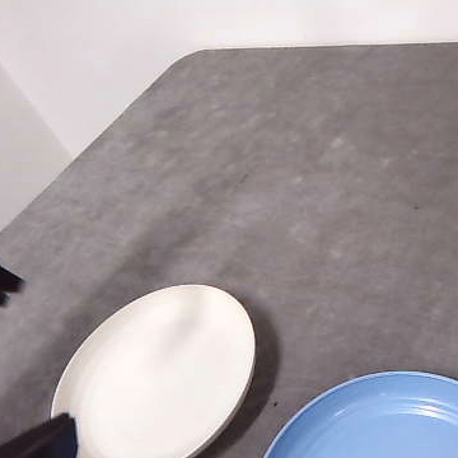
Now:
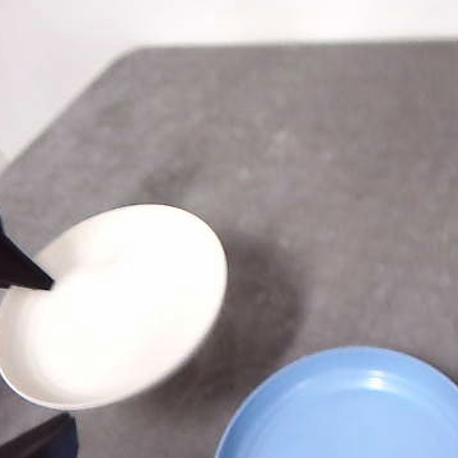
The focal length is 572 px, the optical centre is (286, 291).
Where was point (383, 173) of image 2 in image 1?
[445, 183]
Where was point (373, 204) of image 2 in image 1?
[432, 215]
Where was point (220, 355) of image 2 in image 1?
[265, 369]
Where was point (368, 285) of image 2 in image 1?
[424, 303]
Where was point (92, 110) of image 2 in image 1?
[150, 112]
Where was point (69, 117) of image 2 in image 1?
[128, 119]
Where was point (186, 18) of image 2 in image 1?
[246, 20]
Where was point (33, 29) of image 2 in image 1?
[98, 32]
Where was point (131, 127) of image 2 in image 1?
[187, 130]
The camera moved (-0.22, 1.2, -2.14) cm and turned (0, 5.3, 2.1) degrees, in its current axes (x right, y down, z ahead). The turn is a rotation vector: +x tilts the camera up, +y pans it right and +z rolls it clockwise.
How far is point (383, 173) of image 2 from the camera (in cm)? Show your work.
Match in image 1: (445, 183)
Lens distortion: small
Corrected for the turn = (445, 183) rotated by (0, -5.3, -2.1) degrees = (385, 181)
Disparity in y = 181 − 173 = 8 px, too small to triangulate
Depth ≈ 60.9 cm
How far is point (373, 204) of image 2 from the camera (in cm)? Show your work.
Match in image 1: (432, 215)
Lens distortion: small
Corrected for the turn = (432, 215) rotated by (0, -5.3, -2.1) degrees = (374, 212)
Disparity in y = 212 − 204 = 8 px, too small to triangulate
Depth ≈ 58.5 cm
